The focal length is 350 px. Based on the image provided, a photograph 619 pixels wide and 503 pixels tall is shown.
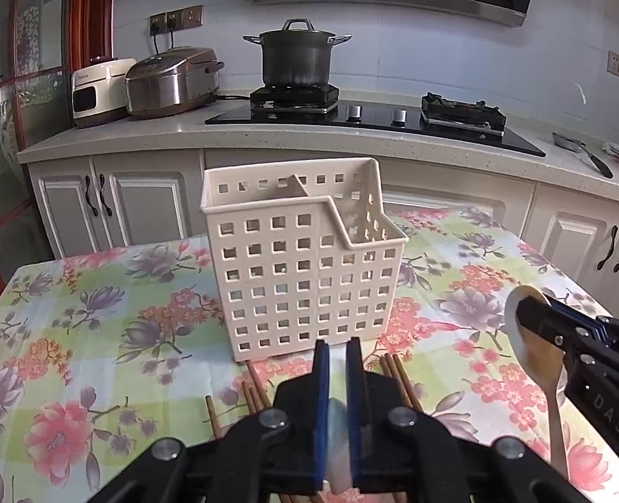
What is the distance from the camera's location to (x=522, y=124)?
1013 mm

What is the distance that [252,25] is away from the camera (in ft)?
3.503

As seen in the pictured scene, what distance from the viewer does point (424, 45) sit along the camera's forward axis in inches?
39.06

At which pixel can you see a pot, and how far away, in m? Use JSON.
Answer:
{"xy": [297, 53], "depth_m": 0.786}

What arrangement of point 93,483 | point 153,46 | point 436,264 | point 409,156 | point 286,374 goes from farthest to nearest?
point 153,46
point 409,156
point 436,264
point 286,374
point 93,483

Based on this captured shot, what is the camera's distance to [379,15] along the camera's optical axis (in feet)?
3.183

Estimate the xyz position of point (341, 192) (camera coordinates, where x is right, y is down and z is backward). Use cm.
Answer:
(2.9, -5.3, -31.0)

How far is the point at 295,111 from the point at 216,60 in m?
0.465

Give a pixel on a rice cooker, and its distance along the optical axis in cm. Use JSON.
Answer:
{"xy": [171, 81], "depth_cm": 88.9}

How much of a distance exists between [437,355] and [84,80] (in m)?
1.282

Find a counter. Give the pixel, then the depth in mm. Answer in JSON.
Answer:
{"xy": [115, 143], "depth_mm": 760}

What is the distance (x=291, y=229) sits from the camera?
228mm

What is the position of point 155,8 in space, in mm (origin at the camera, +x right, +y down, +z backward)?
(-656, -1002, -1070)

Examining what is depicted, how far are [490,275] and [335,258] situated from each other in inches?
10.35

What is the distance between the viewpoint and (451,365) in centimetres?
28.2

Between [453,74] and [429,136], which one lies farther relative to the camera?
[453,74]

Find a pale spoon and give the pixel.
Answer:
[338,436]

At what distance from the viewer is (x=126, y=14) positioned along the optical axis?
1095mm

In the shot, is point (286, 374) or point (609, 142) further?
point (609, 142)

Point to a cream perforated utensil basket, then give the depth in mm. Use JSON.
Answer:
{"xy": [300, 261], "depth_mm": 247}

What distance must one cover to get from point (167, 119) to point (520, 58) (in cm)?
117.6

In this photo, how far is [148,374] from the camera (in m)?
0.271

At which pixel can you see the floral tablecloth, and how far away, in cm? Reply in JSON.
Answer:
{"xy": [58, 346], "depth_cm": 28.8}
